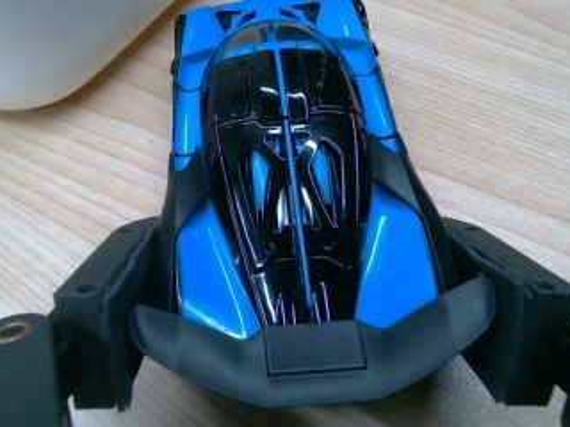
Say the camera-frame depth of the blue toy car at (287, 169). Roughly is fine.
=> 80 millimeters, roughly.
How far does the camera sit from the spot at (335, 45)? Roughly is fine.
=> Its depth is about 107 millimeters.
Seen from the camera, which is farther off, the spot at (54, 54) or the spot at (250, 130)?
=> The spot at (54, 54) is deeper.
